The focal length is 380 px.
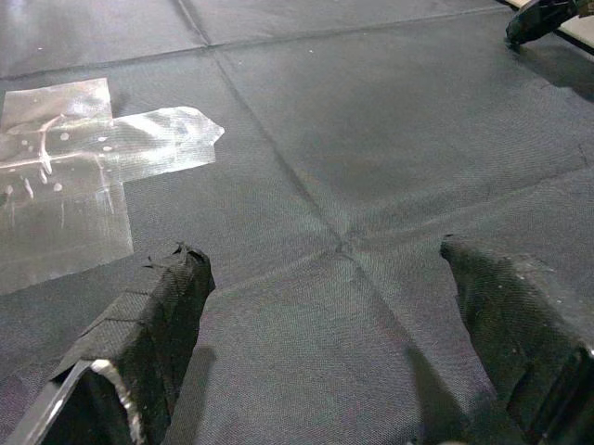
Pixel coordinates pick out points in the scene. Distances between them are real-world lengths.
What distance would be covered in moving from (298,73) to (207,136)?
0.107m

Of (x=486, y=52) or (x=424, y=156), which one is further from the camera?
(x=486, y=52)

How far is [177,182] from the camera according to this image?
228 millimetres

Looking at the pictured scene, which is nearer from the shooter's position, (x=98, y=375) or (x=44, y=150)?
(x=98, y=375)

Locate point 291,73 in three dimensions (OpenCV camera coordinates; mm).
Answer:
(-9, -122, 313)

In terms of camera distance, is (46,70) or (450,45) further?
(450,45)

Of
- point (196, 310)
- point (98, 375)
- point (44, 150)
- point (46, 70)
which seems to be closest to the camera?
point (98, 375)

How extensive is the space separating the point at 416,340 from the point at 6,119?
297 millimetres

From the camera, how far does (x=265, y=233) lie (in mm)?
207

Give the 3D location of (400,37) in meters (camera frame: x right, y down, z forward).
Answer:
(0.092, -0.174, 0.359)

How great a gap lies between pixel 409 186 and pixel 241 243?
109 mm

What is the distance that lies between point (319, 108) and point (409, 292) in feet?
0.522

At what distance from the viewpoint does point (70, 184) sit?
0.730 ft

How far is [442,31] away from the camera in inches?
14.47

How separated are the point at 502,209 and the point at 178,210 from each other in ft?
0.623

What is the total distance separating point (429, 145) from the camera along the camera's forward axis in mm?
261

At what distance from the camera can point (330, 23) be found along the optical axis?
1.223ft

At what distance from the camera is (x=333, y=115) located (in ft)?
0.916

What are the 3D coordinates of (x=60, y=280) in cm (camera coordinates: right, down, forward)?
(-11.8, 2.9, 18.4)

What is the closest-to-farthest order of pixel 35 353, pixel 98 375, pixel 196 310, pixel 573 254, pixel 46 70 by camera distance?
1. pixel 98 375
2. pixel 196 310
3. pixel 35 353
4. pixel 573 254
5. pixel 46 70

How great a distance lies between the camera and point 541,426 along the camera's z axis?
68 millimetres

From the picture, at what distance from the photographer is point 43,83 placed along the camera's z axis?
29.1cm

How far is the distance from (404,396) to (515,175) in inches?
6.54
